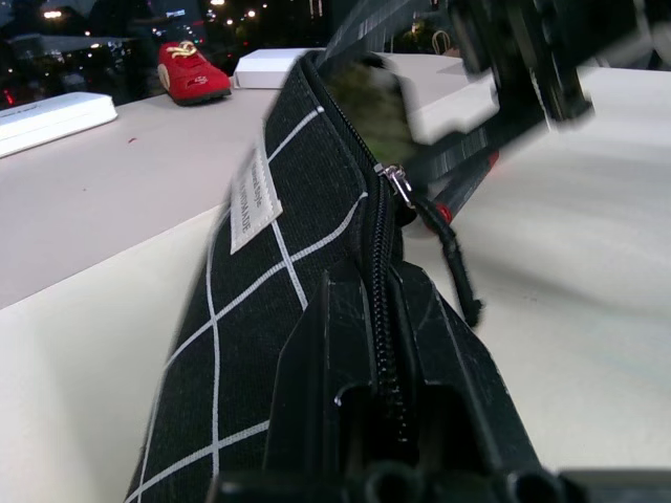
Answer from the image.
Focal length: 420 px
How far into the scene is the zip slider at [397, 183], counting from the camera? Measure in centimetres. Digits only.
11.2
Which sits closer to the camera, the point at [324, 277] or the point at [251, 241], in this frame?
point at [324, 277]
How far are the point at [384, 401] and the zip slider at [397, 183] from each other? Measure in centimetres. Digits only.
6.5
